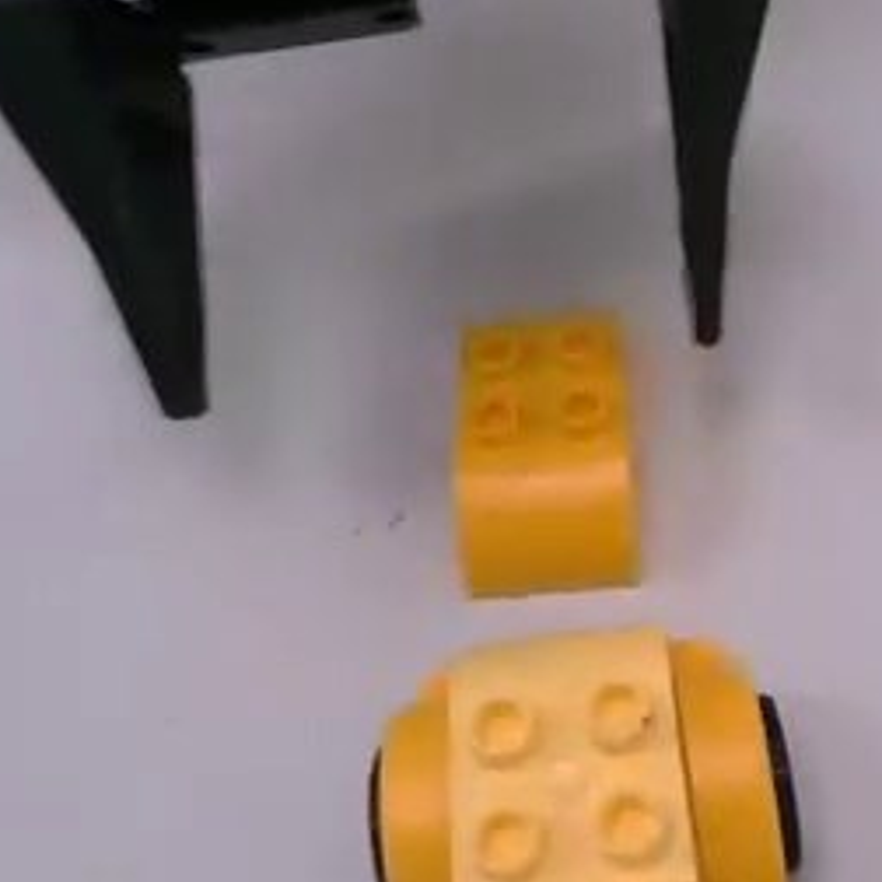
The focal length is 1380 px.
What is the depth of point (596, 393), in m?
0.248
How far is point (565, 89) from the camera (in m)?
0.347
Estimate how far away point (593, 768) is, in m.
0.182
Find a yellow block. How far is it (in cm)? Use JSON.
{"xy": [540, 453], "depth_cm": 24.3}
